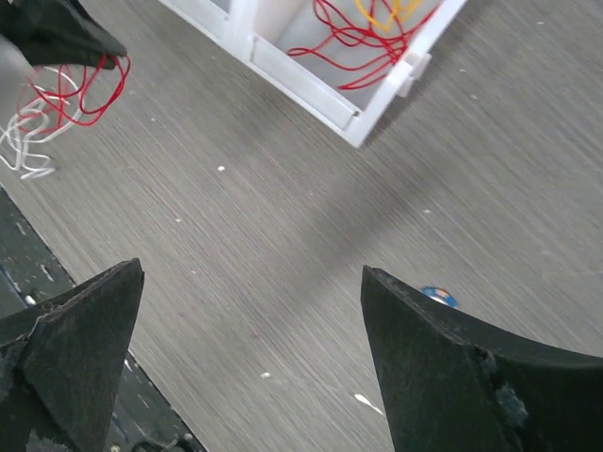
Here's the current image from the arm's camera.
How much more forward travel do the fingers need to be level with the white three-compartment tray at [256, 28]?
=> Something like 0.215 m.
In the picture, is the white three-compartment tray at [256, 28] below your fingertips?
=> No.
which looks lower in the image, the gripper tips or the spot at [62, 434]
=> The spot at [62, 434] is lower in the image.
